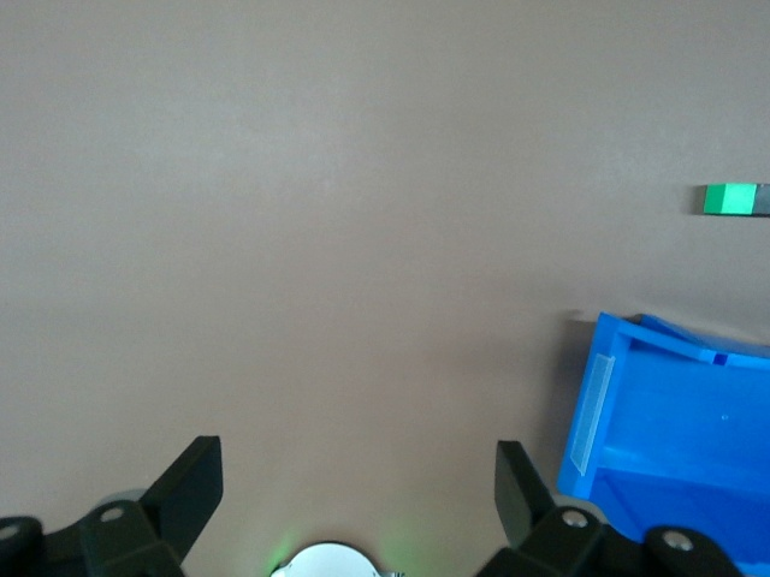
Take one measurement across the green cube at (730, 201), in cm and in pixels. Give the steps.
Physical size ≈ 3.6 cm
Endpoints: (730, 183), (730, 214)
Size in pixels = 214 - 183 = 31 px
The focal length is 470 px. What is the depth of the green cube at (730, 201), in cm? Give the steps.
Distance from the camera = focal length · physical size / size in pixels = 470 · 3.6 / 31 = 54.6 cm
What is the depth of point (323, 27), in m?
0.55
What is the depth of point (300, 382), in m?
0.64
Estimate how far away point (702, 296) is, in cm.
58.3
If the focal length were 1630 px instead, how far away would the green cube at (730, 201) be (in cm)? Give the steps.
Distance from the camera = focal length · physical size / size in pixels = 1630 · 3.6 / 31 = 189.3 cm
